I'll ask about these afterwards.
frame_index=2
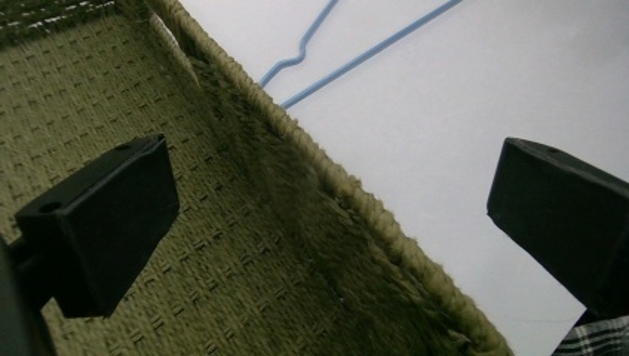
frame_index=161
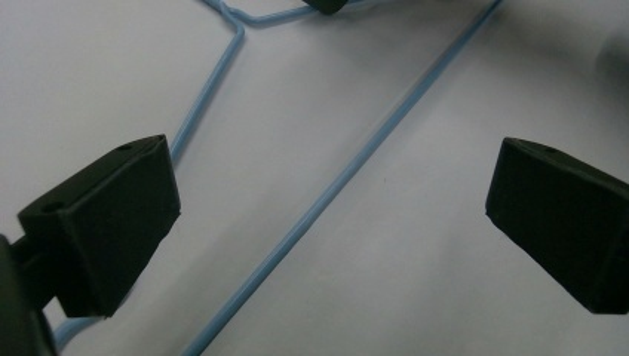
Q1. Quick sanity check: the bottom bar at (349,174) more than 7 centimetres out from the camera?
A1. Yes

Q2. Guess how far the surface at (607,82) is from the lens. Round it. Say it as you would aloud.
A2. Twenty-one centimetres

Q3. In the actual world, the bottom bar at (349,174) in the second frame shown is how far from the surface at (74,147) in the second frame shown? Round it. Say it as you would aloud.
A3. Thirteen centimetres

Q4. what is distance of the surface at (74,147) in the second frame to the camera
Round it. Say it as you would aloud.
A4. Fifteen centimetres

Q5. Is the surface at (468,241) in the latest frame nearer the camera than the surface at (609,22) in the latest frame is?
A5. Yes

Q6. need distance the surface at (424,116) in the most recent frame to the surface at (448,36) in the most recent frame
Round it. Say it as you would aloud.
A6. Seven centimetres

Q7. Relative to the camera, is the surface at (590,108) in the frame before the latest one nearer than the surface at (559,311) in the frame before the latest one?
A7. No

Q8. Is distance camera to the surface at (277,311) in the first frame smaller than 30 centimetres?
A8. Yes

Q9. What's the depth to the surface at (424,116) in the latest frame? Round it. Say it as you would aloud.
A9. Eighteen centimetres

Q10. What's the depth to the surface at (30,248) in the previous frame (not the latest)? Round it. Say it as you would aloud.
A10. Six centimetres

